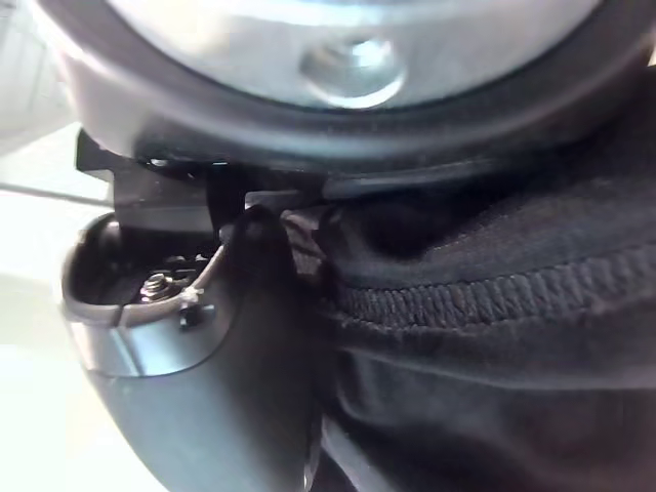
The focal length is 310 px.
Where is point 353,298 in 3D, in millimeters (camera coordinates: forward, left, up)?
(83, -5, -13)

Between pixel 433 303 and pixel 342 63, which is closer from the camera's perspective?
pixel 342 63

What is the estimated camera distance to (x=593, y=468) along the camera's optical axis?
66mm

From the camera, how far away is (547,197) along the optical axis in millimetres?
64

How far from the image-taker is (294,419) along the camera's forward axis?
74 millimetres

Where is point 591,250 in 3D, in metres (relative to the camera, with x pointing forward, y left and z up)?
(0.061, -0.051, 0.000)

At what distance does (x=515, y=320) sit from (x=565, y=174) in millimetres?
32

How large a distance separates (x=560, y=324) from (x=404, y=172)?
0.045m

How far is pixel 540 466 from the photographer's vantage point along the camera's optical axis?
7.0 cm

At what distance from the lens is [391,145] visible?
0.052 m

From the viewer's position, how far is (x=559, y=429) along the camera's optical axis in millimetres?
68

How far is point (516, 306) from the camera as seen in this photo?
0.066 meters

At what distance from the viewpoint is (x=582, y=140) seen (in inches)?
2.37

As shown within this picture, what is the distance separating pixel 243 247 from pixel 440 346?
50mm

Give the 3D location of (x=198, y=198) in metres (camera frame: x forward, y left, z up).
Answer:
(0.064, 0.028, 0.011)

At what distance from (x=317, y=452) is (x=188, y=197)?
72 mm

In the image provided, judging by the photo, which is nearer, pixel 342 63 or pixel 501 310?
pixel 342 63

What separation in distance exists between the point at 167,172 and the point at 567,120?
0.250 ft

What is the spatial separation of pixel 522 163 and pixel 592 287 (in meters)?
0.028

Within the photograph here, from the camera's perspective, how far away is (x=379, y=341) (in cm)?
7.8
